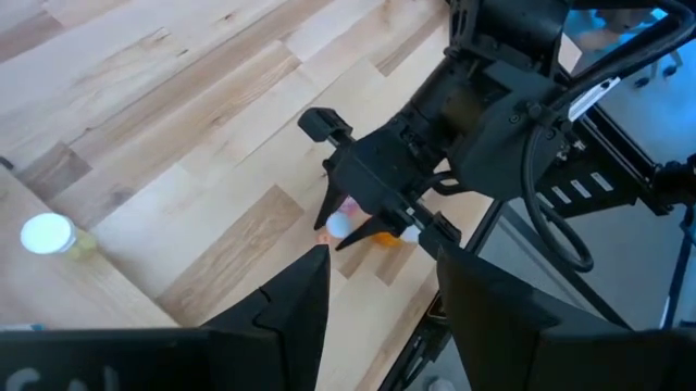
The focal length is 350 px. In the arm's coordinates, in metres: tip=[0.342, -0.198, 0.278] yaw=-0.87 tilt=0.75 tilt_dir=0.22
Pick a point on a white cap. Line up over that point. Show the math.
White cap: pixel (49, 232)
Going straight down, the gripper lands at: (253, 294)
Gap right in the picture ≈ -0.145 m
Gap up in the picture ≈ 0.032 m
Picture right, in the arm's axes = (cos(yaw), sin(yaw)) = (cos(-0.87), sin(-0.87)) = (0.645, -0.764)
Picture up, in the arm's axes = (-sin(yaw), cos(yaw)) = (0.764, 0.645)
Move = gap right * picture right + gap up * picture up = -0.145 * (0.645, -0.764) + 0.032 * (0.764, 0.645) = (-0.069, 0.131) m
Goal = tip + move = (0.342, -0.198) + (-0.069, 0.131) = (0.273, -0.067) m
Length of the move = sqrt((-0.069)^2 + 0.131^2) = 0.148 m
Lined up to begin with (within 0.02 m)? 0.148 >= 0.02, so no
